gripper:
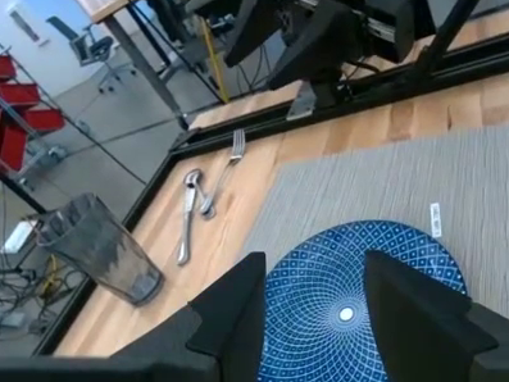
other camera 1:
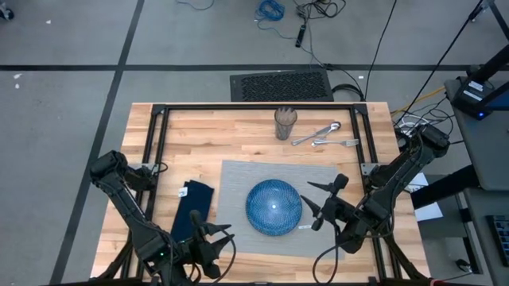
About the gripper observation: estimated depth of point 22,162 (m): 3.70
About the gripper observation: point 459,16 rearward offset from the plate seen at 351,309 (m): 0.09
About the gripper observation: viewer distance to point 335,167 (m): 0.59
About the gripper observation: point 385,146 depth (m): 0.57
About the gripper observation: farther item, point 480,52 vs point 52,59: point 52,59
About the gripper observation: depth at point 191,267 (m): 0.60
